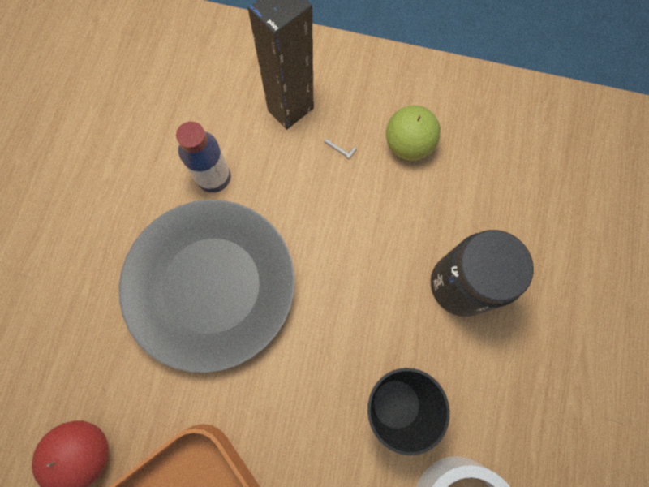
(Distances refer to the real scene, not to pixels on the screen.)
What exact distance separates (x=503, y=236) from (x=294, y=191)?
0.851 feet

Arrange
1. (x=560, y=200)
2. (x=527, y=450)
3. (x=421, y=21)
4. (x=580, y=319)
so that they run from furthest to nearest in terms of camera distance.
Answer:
(x=421, y=21) → (x=560, y=200) → (x=580, y=319) → (x=527, y=450)

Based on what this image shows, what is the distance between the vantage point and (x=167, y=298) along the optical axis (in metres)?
0.542

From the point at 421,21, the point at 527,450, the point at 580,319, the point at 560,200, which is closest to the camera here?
the point at 527,450

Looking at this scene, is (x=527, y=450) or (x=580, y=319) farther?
(x=580, y=319)

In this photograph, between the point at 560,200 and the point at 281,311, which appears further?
the point at 560,200

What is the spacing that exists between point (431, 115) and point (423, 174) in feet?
0.251

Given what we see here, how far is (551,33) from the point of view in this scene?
1616 millimetres

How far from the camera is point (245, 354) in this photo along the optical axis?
510mm

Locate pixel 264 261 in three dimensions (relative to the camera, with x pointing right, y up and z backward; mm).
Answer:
(-73, -22, -551)

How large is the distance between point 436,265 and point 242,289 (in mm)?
232

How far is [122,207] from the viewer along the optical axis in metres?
0.575

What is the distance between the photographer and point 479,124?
61.2 centimetres

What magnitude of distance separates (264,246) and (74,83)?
351 millimetres

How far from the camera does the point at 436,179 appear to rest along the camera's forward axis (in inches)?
23.26

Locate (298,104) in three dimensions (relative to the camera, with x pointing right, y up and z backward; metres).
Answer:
(-0.033, 0.173, -0.571)

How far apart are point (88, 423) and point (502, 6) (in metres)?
1.793

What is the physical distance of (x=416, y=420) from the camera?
50.7cm

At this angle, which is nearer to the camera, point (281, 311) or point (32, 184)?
point (281, 311)

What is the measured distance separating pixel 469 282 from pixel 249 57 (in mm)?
428

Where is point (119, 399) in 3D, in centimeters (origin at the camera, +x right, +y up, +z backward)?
(-23.1, -17.6, -51.7)

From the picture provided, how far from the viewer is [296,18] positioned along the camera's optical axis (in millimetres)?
434

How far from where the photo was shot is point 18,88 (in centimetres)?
61.5
